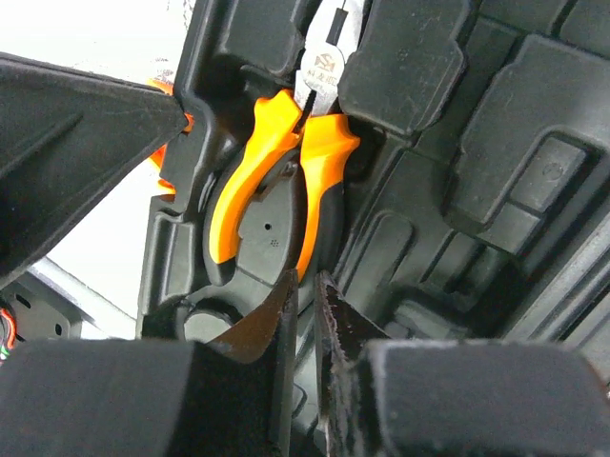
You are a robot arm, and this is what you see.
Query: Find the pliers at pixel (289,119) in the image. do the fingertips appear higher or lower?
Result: lower
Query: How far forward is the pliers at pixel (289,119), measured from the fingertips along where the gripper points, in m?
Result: 0.032 meters
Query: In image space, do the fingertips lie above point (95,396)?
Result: yes
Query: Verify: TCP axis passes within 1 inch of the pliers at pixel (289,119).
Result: no
